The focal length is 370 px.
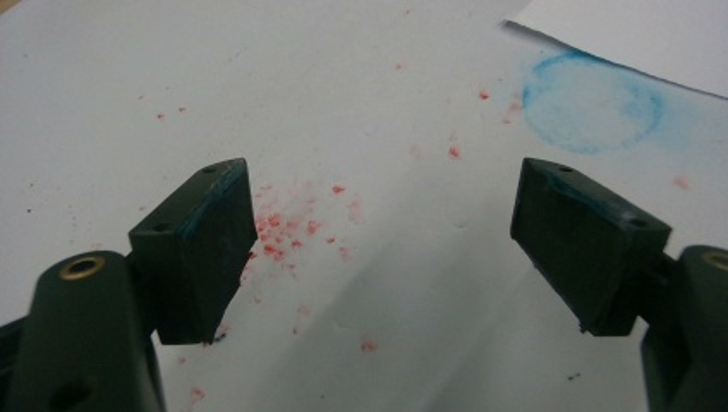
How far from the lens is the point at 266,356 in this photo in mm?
120

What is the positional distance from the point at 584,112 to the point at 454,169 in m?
0.052

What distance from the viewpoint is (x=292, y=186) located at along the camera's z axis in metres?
0.149

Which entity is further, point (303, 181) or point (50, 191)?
point (50, 191)

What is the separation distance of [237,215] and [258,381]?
0.057 metres

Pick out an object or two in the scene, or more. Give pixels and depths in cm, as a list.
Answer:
- faint blue circular stain (591, 103): 13.6 cm

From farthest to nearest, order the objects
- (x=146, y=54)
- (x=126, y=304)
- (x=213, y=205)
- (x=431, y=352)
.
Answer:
(x=146, y=54)
(x=431, y=352)
(x=213, y=205)
(x=126, y=304)

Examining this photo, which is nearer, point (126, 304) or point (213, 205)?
point (126, 304)

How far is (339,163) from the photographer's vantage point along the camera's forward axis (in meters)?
0.149

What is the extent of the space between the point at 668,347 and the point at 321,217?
0.104 m

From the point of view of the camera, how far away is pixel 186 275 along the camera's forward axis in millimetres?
73

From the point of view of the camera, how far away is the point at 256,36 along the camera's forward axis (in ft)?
0.657

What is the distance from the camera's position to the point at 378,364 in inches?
4.40

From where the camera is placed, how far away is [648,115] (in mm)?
129

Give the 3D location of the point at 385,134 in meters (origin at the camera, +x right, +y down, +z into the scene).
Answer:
(0.009, -0.029, 0.150)

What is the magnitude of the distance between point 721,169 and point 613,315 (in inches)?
3.15

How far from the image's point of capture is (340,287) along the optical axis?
12.5cm

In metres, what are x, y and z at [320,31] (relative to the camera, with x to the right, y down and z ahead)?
(-0.023, -0.089, 0.190)
